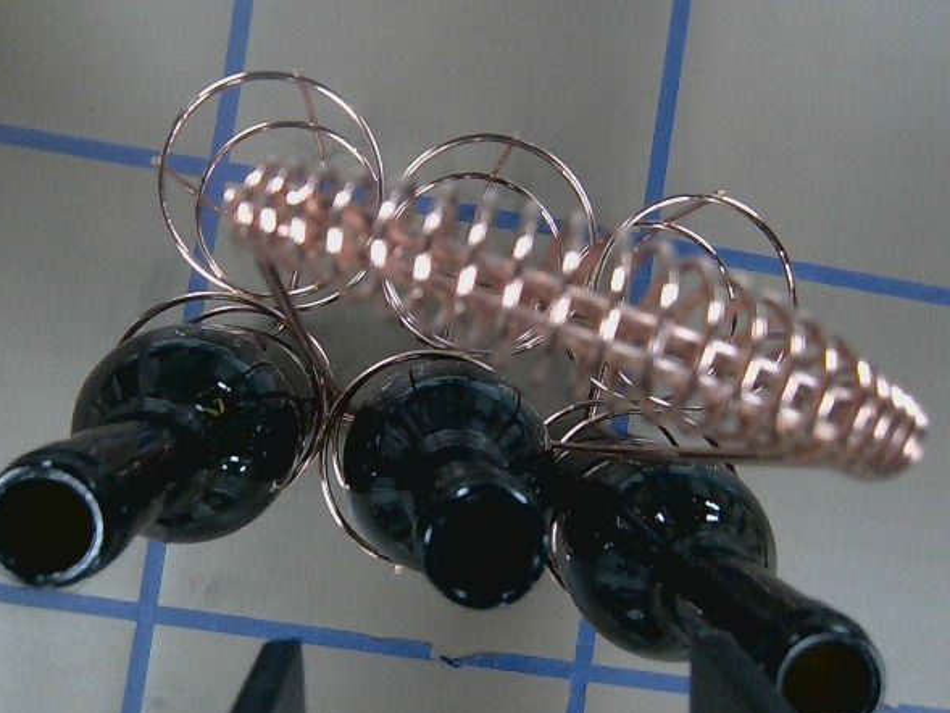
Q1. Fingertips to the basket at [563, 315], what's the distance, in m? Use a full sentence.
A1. The straight-line distance between the gripper tips and the basket at [563, 315] is 0.097 meters.

